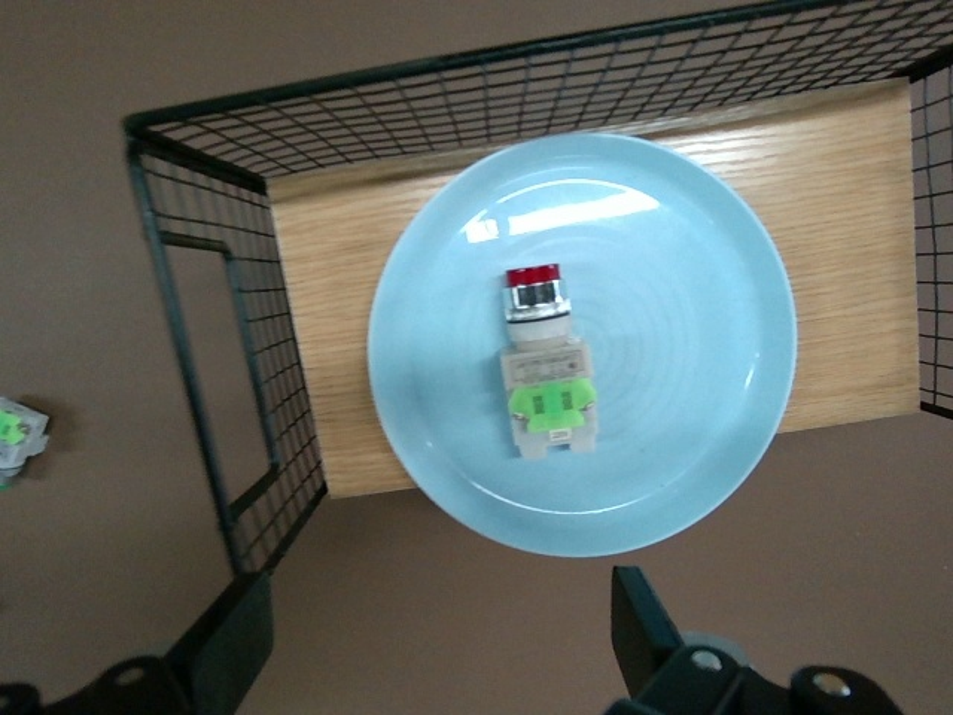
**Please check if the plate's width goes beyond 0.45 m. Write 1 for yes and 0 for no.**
0

